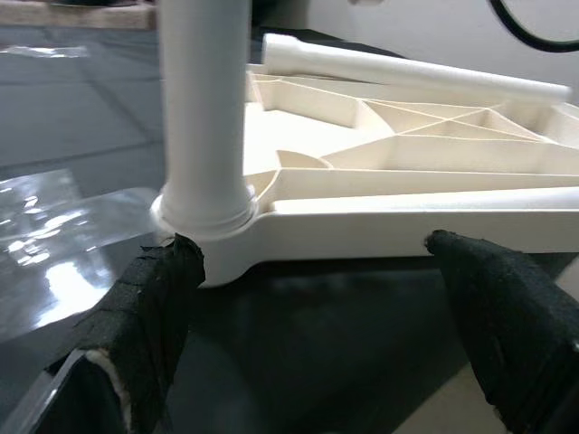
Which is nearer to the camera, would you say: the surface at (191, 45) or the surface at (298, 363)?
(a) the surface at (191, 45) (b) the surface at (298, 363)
(a) the surface at (191, 45)
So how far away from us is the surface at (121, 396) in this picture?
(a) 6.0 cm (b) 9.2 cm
(a) 6.0 cm
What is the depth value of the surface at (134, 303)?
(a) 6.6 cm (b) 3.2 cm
(a) 6.6 cm
